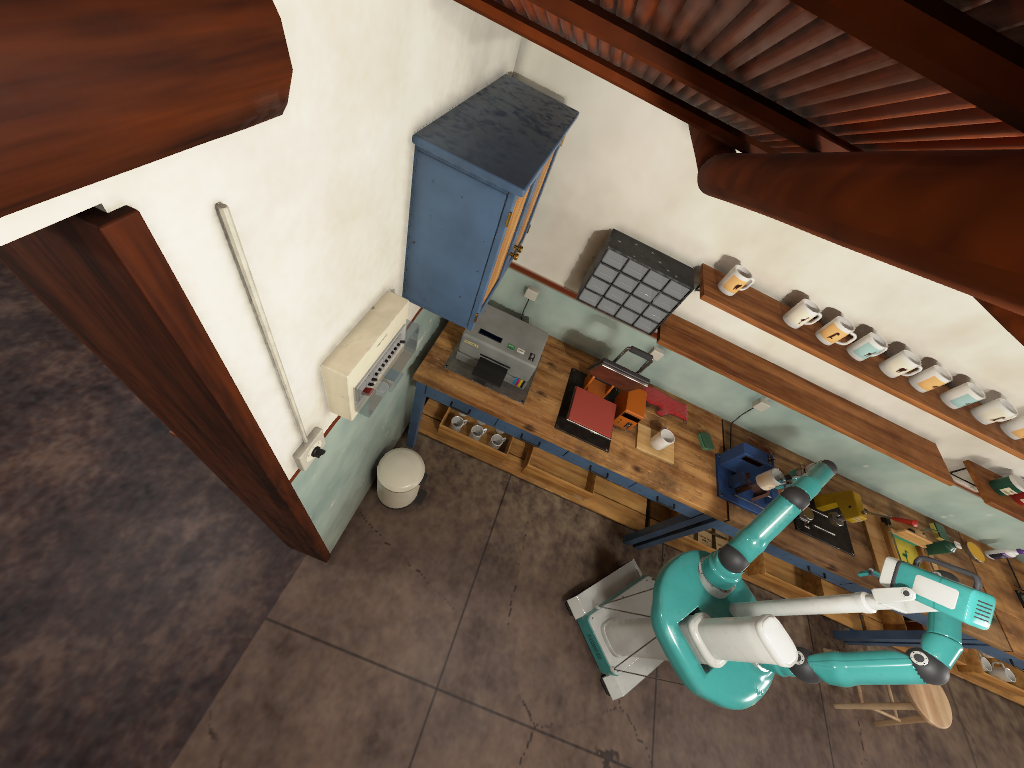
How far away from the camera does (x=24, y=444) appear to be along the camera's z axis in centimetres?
183.4

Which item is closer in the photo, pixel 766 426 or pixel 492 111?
pixel 492 111

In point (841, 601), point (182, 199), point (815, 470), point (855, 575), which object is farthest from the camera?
point (855, 575)

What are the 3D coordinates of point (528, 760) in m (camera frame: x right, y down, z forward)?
(0.080, 1.826, 1.764)

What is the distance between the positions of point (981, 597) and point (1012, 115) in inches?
51.56

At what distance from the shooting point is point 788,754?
212.0cm

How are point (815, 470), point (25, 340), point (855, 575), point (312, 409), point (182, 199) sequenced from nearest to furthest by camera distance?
point (182, 199), point (312, 409), point (815, 470), point (855, 575), point (25, 340)

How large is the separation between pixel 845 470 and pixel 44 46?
3159 mm

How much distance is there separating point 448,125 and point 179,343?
0.76m

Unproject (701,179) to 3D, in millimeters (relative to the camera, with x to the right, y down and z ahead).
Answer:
(401, -433, 770)

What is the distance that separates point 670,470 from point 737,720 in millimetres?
1636

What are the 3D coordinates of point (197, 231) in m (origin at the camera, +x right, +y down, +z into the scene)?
(-0.375, -0.182, 0.434)

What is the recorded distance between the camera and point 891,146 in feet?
1.41

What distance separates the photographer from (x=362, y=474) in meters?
1.86

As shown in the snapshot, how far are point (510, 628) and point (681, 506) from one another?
3.818ft

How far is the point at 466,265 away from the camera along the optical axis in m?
1.05

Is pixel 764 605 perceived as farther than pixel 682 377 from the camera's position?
No

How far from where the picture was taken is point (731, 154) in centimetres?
70.4

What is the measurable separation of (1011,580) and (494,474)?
320.9 cm

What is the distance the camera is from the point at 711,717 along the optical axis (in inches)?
82.81

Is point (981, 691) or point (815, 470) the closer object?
point (815, 470)

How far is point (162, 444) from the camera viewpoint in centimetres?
201.3

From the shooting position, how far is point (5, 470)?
1759 mm
